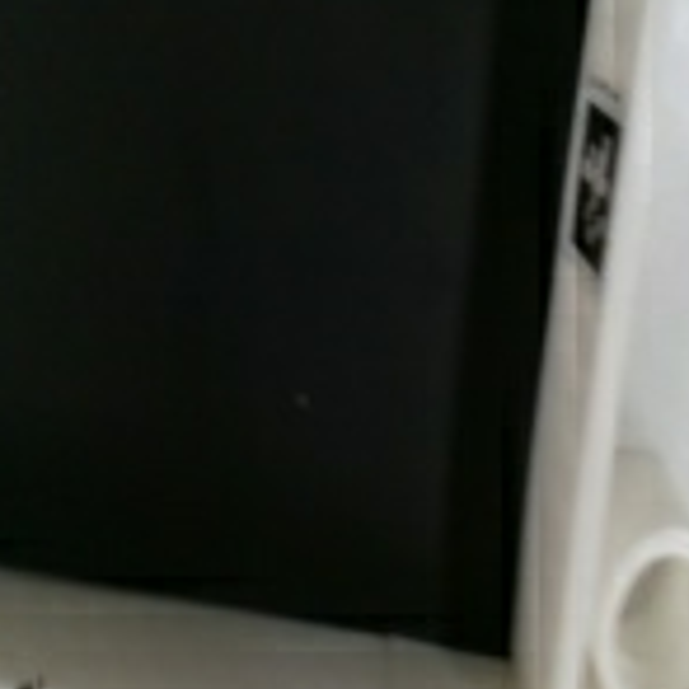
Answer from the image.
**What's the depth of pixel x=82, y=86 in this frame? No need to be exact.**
18 centimetres

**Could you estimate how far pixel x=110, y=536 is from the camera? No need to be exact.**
20 centimetres

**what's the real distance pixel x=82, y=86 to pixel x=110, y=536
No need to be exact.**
7 centimetres

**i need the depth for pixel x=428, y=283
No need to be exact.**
20 centimetres

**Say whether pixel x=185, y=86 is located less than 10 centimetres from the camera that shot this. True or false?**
False

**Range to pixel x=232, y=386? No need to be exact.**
20 centimetres

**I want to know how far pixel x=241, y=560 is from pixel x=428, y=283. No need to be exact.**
7 centimetres

